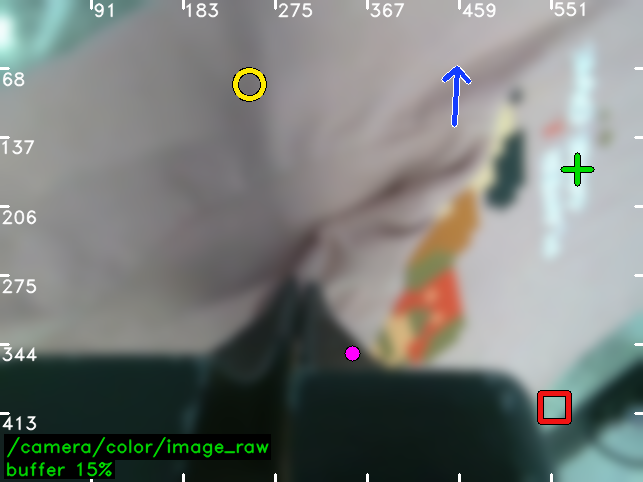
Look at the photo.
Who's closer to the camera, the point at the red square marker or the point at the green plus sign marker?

the point at the green plus sign marker

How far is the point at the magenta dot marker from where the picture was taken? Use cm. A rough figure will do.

8 centimeters

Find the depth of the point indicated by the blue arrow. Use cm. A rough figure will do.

15 centimeters

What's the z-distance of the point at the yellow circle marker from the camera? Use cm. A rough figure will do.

12 centimeters

